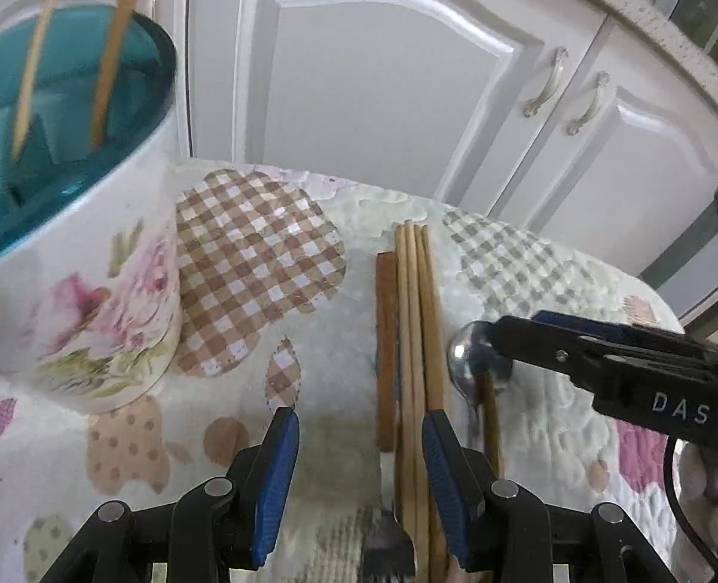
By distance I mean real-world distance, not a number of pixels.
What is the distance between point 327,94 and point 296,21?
0.099 m

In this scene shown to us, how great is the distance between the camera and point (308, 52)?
13.29 inches

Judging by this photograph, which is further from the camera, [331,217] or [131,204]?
[331,217]

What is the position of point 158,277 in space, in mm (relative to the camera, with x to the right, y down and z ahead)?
(-67, -6, 111)

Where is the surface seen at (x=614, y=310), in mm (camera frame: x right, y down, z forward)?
(206, 10, 246)

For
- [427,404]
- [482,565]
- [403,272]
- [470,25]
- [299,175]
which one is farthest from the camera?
[470,25]

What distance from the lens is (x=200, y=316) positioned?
171 mm

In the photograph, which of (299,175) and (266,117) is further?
(266,117)

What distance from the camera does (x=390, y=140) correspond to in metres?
0.438

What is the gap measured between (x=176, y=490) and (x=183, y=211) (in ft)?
0.525

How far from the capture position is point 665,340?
140 millimetres

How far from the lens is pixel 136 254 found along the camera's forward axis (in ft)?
0.294

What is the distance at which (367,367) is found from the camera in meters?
0.174

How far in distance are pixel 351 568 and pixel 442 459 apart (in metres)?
0.074

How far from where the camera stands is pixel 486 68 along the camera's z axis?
13.74 inches

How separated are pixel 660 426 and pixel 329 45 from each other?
1.363 ft

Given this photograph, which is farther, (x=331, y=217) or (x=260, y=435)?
(x=331, y=217)

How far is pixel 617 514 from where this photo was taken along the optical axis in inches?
2.26

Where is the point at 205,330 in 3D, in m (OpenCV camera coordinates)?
(-0.074, 0.017, 0.167)

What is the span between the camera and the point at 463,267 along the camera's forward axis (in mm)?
228

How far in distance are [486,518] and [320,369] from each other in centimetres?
11.2

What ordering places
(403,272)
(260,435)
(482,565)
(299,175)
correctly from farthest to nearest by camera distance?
(299,175) > (403,272) > (260,435) > (482,565)

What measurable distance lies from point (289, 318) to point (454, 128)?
0.361m
